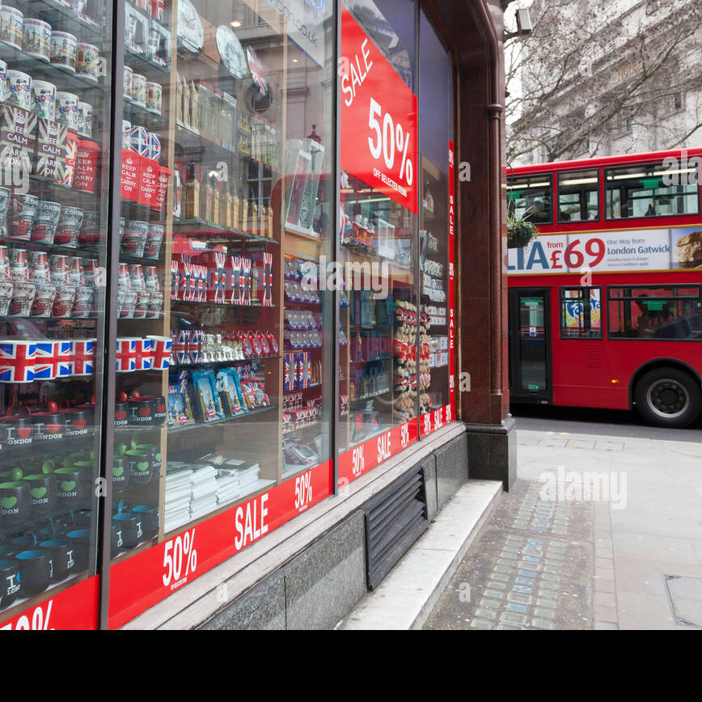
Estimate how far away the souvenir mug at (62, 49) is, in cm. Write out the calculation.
Edge pixels: (64, 31), (64, 68)
Physical size: about 11.4 cm
Size in pixels = 68 - 31 = 37 px
Focal length: about 650 px
Depth = focal length * physical size / size in pixels = 650 * 11.4 / 37 = 200.3 cm
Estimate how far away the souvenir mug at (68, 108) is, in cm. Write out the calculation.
Edge pixels: (67, 92), (67, 127)
Physical size: about 10.8 cm
Size in pixels = 127 - 92 = 35 px
Depth = focal length * physical size / size in pixels = 650 * 10.8 / 35 = 200.6 cm
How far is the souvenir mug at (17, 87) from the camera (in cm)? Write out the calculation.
Edge pixels: (20, 71), (19, 107)
Physical size: about 10.5 cm
Size in pixels = sqrt((20 - 19)^2 + (107 - 71)^2) = 36 px
Depth = focal length * physical size / size in pixels = 650 * 10.5 / 36 = 189.6 cm
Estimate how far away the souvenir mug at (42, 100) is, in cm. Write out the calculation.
Edge pixels: (44, 80), (42, 118)
Physical size: about 11.3 cm
Size in pixels = sqrt((44 - 42)^2 + (118 - 80)^2) = 38 px
Depth = focal length * physical size / size in pixels = 650 * 11.3 / 38 = 193.3 cm
